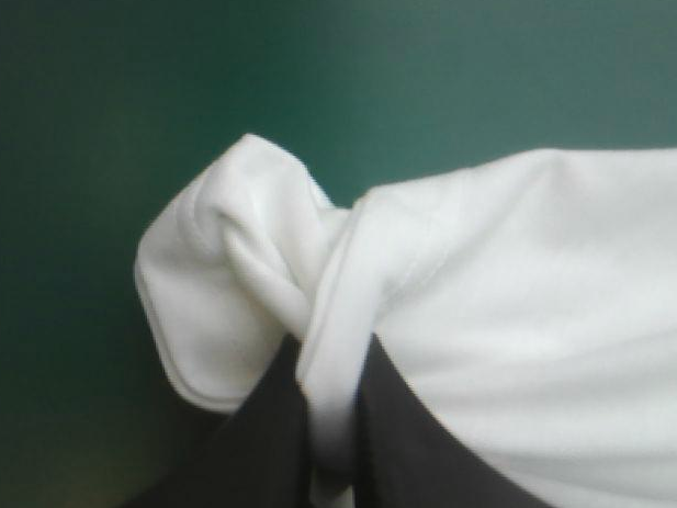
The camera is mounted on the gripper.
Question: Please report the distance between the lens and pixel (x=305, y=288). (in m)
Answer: 0.117 m

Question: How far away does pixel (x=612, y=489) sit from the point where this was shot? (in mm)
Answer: 126 mm

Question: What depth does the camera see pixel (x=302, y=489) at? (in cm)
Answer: 8.6 cm

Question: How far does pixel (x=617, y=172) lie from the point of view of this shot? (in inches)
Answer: 5.7 in

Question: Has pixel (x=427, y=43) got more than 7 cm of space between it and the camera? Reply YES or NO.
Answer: YES

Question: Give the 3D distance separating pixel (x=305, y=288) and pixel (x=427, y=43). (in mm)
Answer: 106 mm

